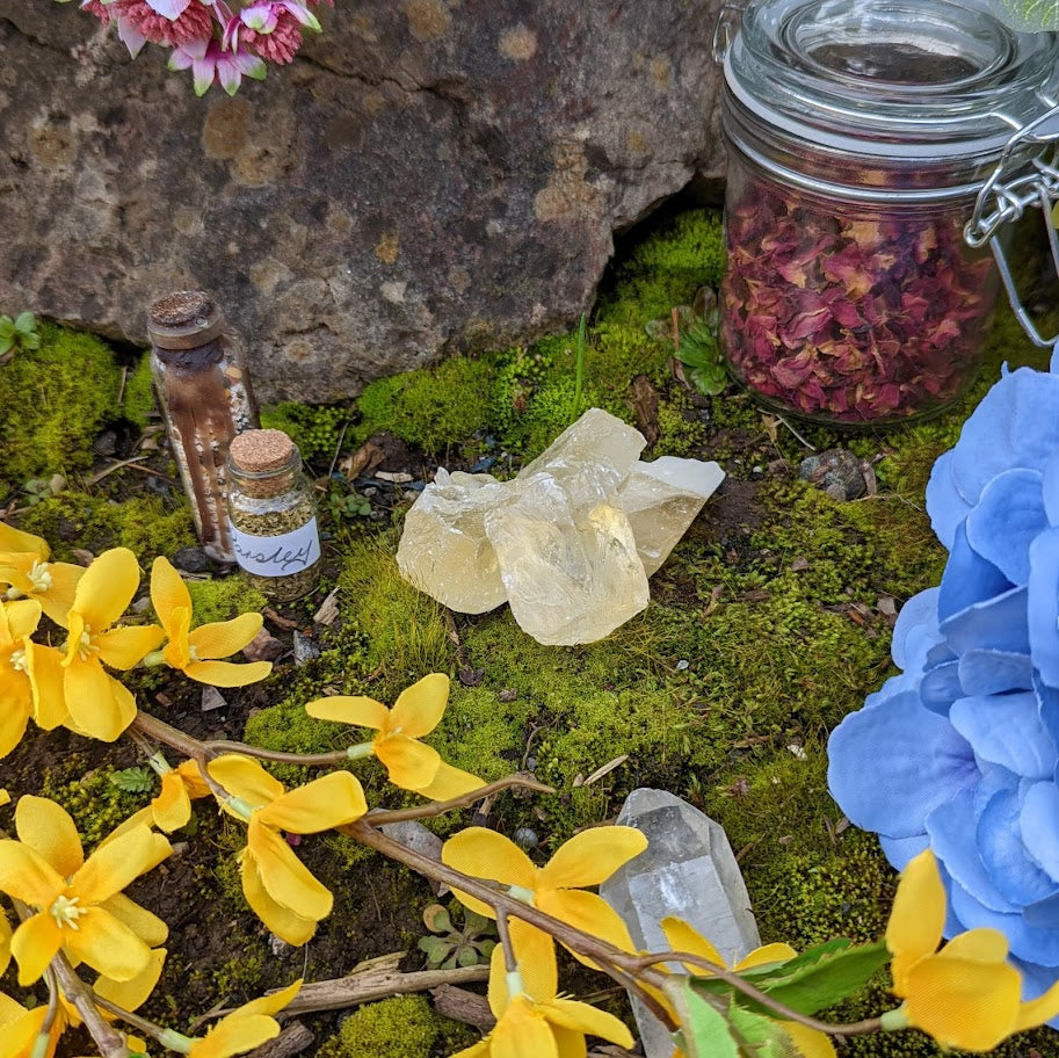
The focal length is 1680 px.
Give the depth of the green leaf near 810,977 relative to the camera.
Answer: 352 mm
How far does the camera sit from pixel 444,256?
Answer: 566 mm
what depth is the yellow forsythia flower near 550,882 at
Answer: 398 mm
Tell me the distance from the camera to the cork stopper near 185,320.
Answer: 490 mm
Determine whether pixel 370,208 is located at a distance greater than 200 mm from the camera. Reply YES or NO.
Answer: YES
